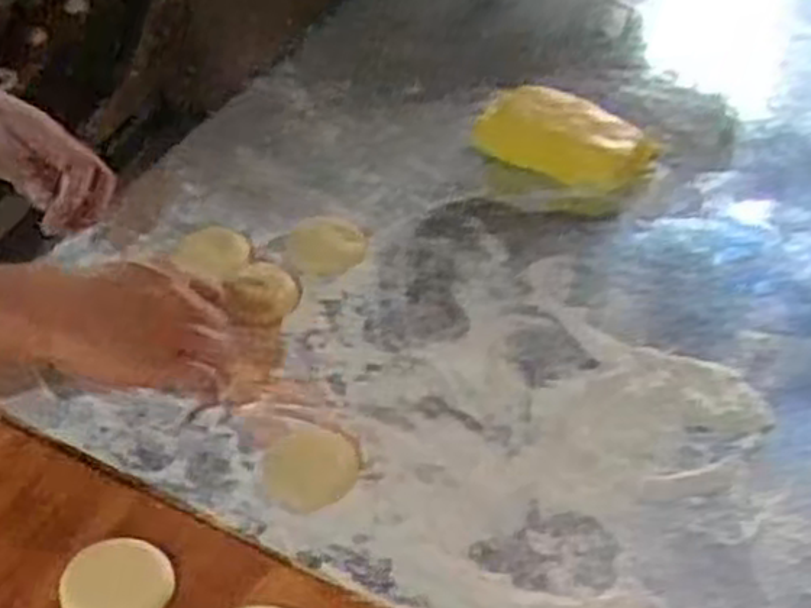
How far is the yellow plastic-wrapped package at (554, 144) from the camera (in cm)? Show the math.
Endpoints: (483, 107), (653, 168)
Actual size ≈ 15.8 cm
Size in the image = √((653 − 483)² + (168 − 107)²) = 181 px
Focal length ≈ 1100 px
Depth = focal length × actual size ÷ size in the image = 1100 × 15.8 ÷ 181 = 96.0 cm
